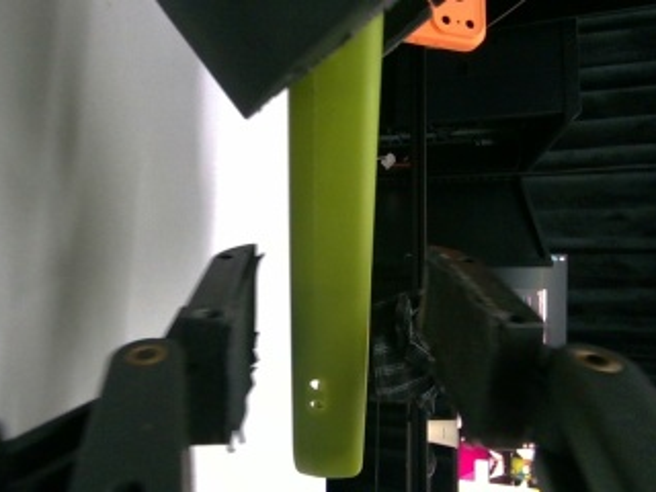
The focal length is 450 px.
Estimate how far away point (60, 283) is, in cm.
12.0
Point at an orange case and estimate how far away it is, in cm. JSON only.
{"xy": [452, 31], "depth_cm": 33.4}
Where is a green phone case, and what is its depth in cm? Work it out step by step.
Position in the image: (324, 263)
Opposite edges: (291, 244), (371, 247)
Apparent size = sqrt((371 - 291)^2 + (247 - 244)^2) = 80 px
Real size ≈ 1.6 cm
Distance from the camera = focal length * real size / apparent size = 450 * 1.6 / 80 = 9.0 cm
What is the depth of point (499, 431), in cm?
8.0
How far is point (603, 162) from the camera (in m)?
2.428
